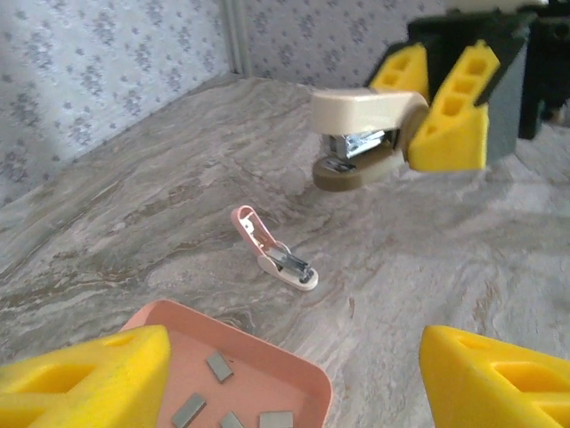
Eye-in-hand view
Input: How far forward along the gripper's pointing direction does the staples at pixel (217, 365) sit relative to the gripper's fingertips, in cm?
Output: It's 14.7 centimetres.
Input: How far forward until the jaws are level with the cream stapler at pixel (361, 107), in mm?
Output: About 77 millimetres.
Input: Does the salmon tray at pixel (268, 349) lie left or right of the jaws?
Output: From what I can see, left.
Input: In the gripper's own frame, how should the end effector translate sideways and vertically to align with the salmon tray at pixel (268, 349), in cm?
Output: It's 1.9 centimetres to the left and 14.4 centimetres down in the gripper's frame.
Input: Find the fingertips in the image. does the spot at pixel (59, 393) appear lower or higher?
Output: In the image, the spot at pixel (59, 393) appears lower than the fingertips.
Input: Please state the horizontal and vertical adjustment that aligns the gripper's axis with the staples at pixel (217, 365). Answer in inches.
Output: To center the staples at pixel (217, 365) on the tool axis, the gripper moves 2.6 inches to the left and 7.0 inches down.
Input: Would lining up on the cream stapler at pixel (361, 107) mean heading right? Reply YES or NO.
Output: YES
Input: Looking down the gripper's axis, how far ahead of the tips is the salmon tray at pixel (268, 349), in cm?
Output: Something like 13.5 centimetres.
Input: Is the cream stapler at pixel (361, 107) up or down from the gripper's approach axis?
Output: Move the gripper up.
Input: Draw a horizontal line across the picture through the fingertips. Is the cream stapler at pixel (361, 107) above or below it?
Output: The cream stapler at pixel (361, 107) appears above the fingertips in the picture.
